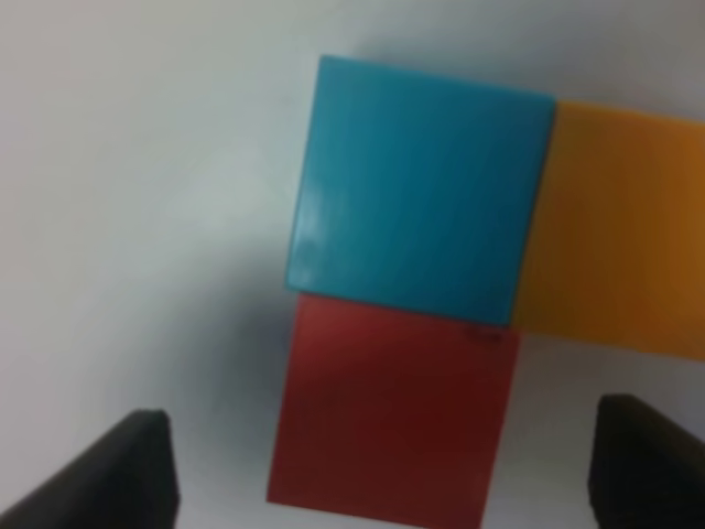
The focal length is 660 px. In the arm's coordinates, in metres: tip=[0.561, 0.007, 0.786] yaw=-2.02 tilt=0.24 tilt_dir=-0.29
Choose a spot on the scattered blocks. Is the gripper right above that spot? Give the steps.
Scattered blocks: pixel (424, 321)
Going straight down, the gripper lands at: (376, 433)
Offset right in the image ≈ 0.009 m
Offset up in the image ≈ 0.021 m
Image right, in the arm's axes = (cos(yaw), sin(yaw)) = (cos(-2.02), sin(-2.02)) = (-0.434, -0.901)
Image up, in the arm's axes = (-sin(yaw), cos(yaw)) = (0.901, -0.434)
Move = offset right × image right + offset up × image up = 0.009 × (-0.434, -0.901) + 0.021 × (0.901, -0.434) = (0.015, -0.017) m
Target = tip + move = (0.561, 0.007) + (0.015, -0.017) = (0.576, -0.010) m
Distance to move = √(0.015² + (-0.017)²) = 0.023 m
Lined up (within 0.02 m)? 0.023 ≥ 0.02, so no
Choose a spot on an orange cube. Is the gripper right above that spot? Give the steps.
Orange cube: pixel (628, 231)
Going straight down, the gripper lands at: (376, 433)
Offset right in the image ≈ 0.046 m
Offset up in the image ≈ 0.036 m
Image right, in the arm's axes = (cos(yaw), sin(yaw)) = (cos(-2.02), sin(-2.02)) = (-0.434, -0.901)
Image up, in the arm's axes = (-sin(yaw), cos(yaw)) = (0.901, -0.434)
Move = offset right × image right + offset up × image up = 0.046 × (-0.434, -0.901) + 0.036 × (0.901, -0.434) = (0.012, -0.057) m
Target = tip + move = (0.561, 0.007) + (0.012, -0.057) = (0.573, -0.050) m
Distance to move = √(0.012² + (-0.057)²) = 0.058 m
Lined up (within 0.02 m)? 0.058 ≥ 0.02, so no
